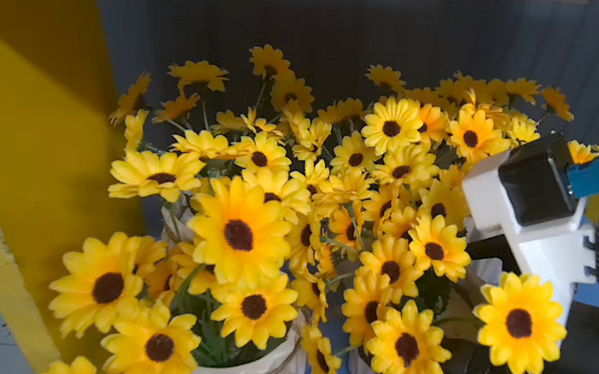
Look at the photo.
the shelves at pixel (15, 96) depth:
0.169 m.
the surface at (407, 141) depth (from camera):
0.263 m.
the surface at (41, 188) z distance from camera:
0.183 m.
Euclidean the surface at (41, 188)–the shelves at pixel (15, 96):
0.034 m.
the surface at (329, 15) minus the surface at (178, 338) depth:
0.336 m.
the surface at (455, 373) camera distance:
0.195 m.
